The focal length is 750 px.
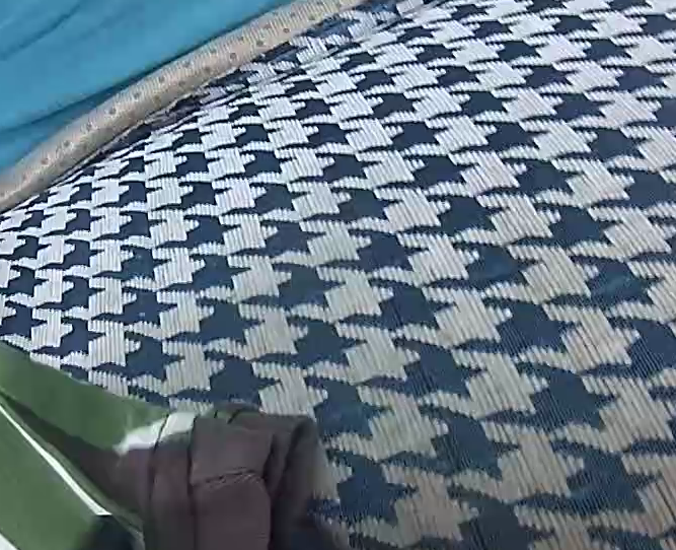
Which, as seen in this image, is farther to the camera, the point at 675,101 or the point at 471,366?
the point at 675,101

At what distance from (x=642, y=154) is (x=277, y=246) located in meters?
0.112

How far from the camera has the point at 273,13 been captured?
331 millimetres

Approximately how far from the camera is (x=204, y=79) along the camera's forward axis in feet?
1.065

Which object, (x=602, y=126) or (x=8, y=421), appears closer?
(x=8, y=421)

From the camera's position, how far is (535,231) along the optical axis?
0.643 feet

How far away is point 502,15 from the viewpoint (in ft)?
0.913

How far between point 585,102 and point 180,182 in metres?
0.145

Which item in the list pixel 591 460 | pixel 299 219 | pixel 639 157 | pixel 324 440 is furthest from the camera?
pixel 299 219

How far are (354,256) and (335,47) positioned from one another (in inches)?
5.04

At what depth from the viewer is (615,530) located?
5.32 inches

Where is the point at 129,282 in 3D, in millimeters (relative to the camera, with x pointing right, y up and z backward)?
(-68, -2, -240)

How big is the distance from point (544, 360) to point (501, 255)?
3.6cm

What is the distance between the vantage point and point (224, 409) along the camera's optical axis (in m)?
0.183

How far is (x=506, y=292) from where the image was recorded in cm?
18.6

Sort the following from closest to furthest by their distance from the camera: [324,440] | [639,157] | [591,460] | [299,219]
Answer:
1. [591,460]
2. [324,440]
3. [639,157]
4. [299,219]

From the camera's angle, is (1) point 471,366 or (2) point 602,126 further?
(2) point 602,126

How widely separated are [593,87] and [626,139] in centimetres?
2.9

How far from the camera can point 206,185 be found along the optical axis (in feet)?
0.868

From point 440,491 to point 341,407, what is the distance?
0.035m

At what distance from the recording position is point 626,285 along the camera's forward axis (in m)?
0.174

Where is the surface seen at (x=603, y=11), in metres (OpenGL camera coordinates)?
(0.101, 0.098, -0.256)

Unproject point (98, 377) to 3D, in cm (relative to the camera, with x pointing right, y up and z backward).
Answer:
(-7.0, -3.0, -21.3)
